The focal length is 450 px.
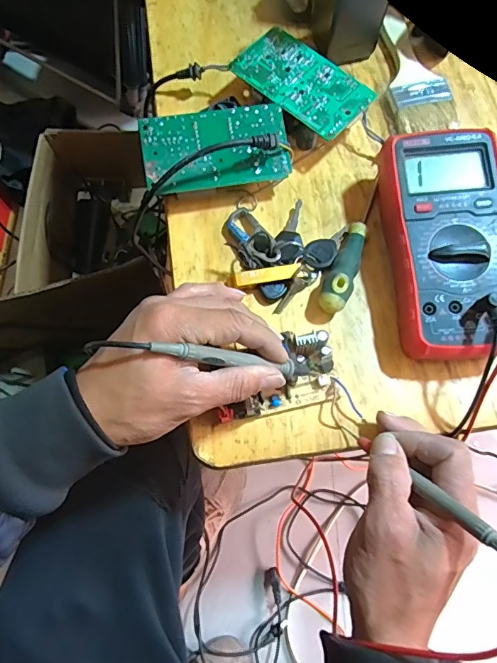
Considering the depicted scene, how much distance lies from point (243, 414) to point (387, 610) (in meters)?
0.148

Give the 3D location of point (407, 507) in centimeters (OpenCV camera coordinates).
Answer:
(9.5, 10.5, 27.0)

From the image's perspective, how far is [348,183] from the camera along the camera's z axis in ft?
1.372

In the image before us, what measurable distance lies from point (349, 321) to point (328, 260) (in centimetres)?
5.5

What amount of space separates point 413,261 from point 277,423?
161 millimetres

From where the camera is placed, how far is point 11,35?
110.7 cm

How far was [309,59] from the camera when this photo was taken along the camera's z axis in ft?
1.371

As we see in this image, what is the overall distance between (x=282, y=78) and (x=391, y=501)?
1.196 feet

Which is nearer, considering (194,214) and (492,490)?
(194,214)

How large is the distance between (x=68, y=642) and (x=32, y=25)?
131.1cm

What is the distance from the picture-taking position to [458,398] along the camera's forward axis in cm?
35.5

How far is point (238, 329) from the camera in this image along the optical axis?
28.2 centimetres

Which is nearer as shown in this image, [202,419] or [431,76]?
[202,419]

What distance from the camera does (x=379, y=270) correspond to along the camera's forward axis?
38.9 centimetres

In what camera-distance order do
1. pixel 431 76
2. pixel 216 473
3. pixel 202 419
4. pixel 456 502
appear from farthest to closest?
1. pixel 216 473
2. pixel 431 76
3. pixel 202 419
4. pixel 456 502

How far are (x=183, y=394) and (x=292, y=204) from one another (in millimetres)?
223

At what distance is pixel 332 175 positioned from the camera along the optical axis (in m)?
0.421

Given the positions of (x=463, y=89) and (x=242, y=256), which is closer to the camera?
(x=242, y=256)

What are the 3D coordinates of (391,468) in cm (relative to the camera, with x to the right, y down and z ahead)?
(8.8, 8.4, 27.9)

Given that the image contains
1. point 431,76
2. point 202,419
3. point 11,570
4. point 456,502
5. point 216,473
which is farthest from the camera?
point 216,473

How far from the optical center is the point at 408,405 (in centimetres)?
35.5

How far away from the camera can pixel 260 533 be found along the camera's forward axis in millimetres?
826

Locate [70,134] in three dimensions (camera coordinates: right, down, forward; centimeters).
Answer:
(-34.8, -38.5, 88.7)
